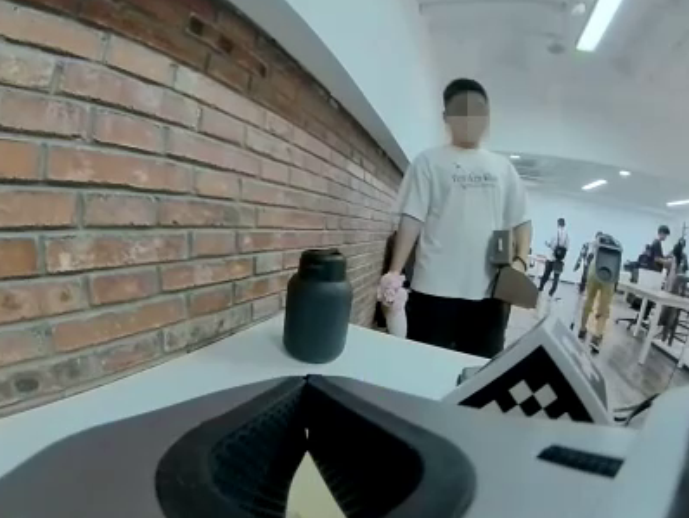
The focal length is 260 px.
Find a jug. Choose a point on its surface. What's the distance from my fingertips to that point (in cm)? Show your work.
Where the fingertips would meet: at (325, 377), depth ≈ 11.0 cm
Jug: at (315, 307), depth ≈ 47.9 cm
Ahead = object depth - fingertip depth = 47.9 - 11.0 = 36.9 cm
Right of the fingertips ≈ 0.7 cm
Down from the fingertips ≈ 3.9 cm
Straight-line distance = √(ahead² + right² + down²) = √(36.9² + 0.7² + 3.9²) = 37.1 cm
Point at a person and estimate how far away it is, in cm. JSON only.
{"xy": [457, 243], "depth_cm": 90.3}
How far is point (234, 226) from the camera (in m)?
0.540
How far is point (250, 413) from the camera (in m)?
0.078
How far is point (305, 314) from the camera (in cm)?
48.4
